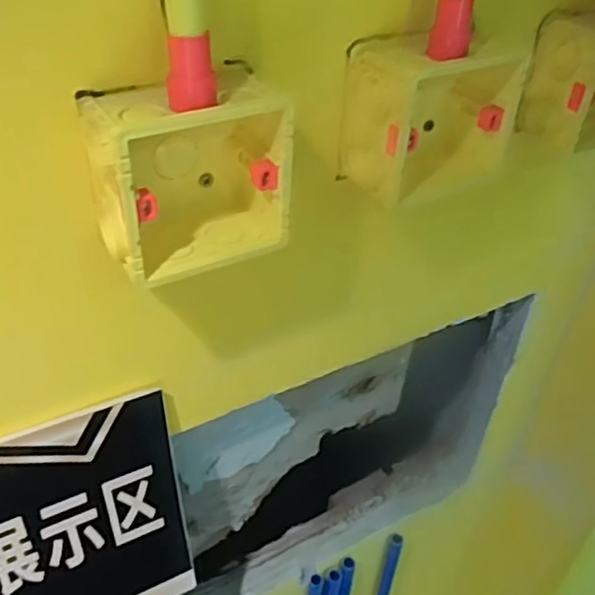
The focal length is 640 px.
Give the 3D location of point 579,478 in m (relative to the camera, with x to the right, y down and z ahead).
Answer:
(0.318, 0.205, 0.728)

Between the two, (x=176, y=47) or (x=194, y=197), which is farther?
(x=194, y=197)

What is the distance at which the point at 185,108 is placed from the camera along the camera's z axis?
288 mm

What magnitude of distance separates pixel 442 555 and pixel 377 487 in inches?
15.21

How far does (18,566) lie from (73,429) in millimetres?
106

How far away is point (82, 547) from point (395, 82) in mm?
362

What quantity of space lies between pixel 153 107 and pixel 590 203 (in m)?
0.432

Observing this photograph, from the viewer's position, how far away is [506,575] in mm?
1057

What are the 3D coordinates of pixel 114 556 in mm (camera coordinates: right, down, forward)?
(-132, 187, 460)

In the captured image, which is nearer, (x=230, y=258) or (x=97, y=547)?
(x=230, y=258)

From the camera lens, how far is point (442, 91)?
1.346 ft

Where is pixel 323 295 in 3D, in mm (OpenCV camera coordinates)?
(19, -2, 455)

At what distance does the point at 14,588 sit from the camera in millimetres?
422

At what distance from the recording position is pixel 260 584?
685 millimetres

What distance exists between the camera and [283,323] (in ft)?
1.488

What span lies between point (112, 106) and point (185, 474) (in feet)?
1.118

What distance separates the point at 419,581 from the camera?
3.559 ft

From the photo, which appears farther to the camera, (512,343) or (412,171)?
(512,343)

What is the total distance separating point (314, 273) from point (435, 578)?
83.8cm

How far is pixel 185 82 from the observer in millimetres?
283

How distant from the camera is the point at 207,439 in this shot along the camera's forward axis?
1.732 ft

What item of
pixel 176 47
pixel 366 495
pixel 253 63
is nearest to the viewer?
pixel 176 47

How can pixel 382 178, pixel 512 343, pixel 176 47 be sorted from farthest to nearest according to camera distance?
pixel 512 343 → pixel 382 178 → pixel 176 47
